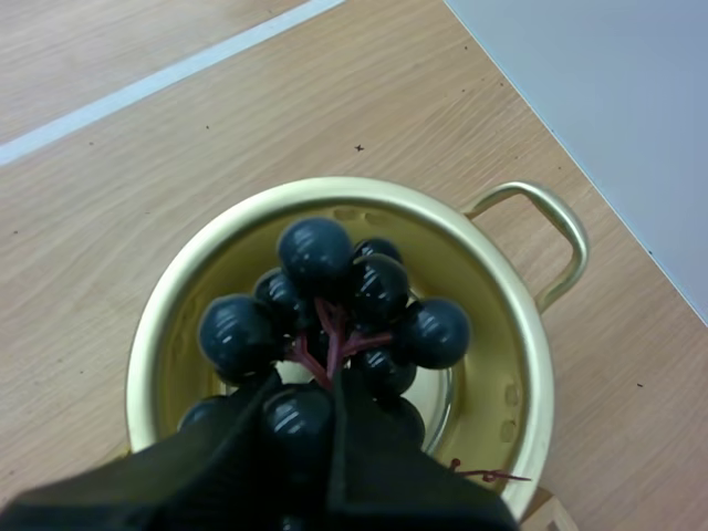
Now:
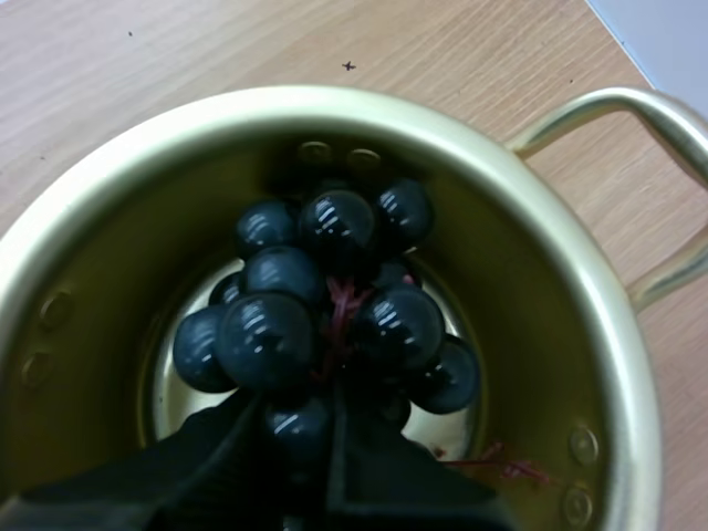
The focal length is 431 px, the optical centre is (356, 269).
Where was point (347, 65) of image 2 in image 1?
[358, 147]
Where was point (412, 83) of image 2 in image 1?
[404, 160]
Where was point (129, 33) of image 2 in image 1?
[207, 127]
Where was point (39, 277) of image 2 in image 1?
[188, 288]
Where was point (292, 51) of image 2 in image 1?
[320, 138]
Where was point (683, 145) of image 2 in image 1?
[552, 214]
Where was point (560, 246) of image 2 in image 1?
[492, 270]
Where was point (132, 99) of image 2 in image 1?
[208, 171]
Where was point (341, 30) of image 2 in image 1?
[354, 123]
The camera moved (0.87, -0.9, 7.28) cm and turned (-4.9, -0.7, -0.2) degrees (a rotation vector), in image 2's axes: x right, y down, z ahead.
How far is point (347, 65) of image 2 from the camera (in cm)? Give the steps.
Same point in image 1: (358, 147)
Lens distortion: small
Without the rotation = (358, 147) rotated by (4.9, 0.7, 0.2) degrees = (364, 106)
Disparity in y = 106 − 65 = 41 px
Pixels from centre = 106 − 269 = -163 px
Depth = (focal length × move down − pixels from centre × move ahead) / disparity = (431 × (-0.9) − (-163) × 7.28) / 41 = (-387.9 − (-1186.64)) / 41 = 798.74 / 41 = 19.5 cm
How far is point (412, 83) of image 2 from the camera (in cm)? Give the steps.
Same point in image 1: (404, 160)
Lens distortion: small
Without the rotation = (404, 160) rotated by (4.9, 0.7, 0.2) degrees = (411, 120)
Disparity in y = 120 − 83 = 37 px
Pixels from centre = 120 − 269 = -149 px
Depth = (focal length × move down − pixels from centre × move ahead) / disparity = (431 × (-0.9) − (-149) × 7.28) / 37 = (-387.9 − (-1084.72)) / 37 = 696.82 / 37 = 18.8 cm
